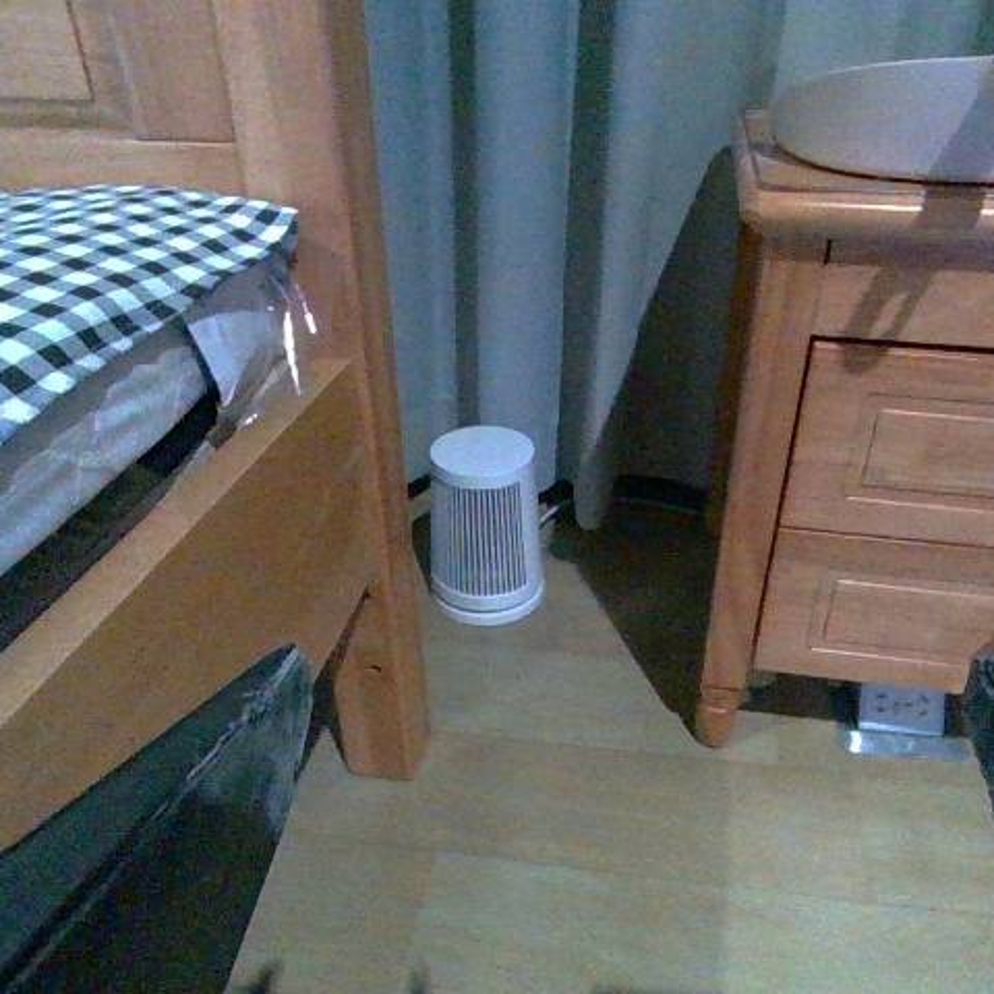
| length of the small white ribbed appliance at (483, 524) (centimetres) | 22.3 |
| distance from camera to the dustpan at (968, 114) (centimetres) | 46.0 |
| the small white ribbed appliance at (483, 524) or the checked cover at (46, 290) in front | checked cover |
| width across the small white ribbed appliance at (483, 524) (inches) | 4.5 |
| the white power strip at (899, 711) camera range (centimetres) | 76.1 |
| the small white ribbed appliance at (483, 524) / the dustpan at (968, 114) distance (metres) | 0.570 |
